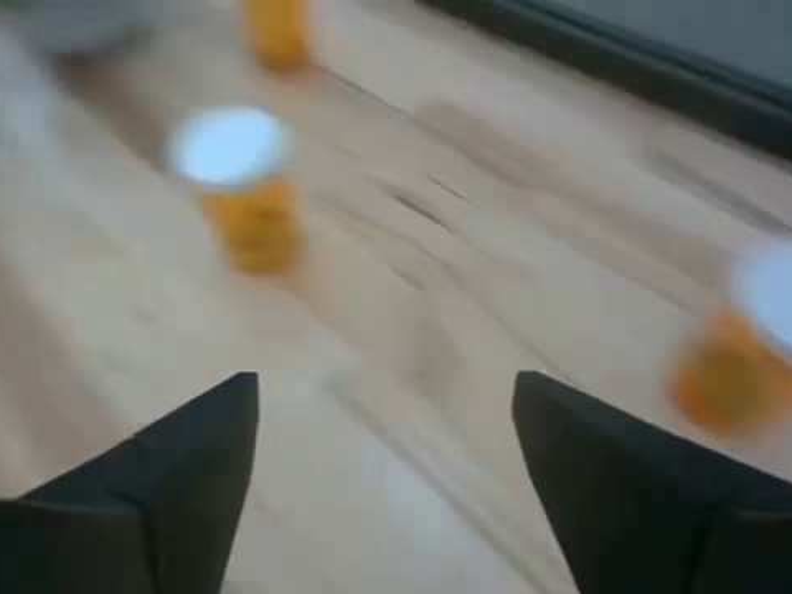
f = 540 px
[INFO] forward distance from the gripper tips along the gripper's axis to the white cap at pixel column 230, row 147 (centimetres): 13
[INFO] gripper lateral delta to the white cap at pixel column 230, row 147 (centimetres; count right as positive): -5
[INFO] fingertips to the pill bottle at pixel column 773, row 355 (centimetres): 13
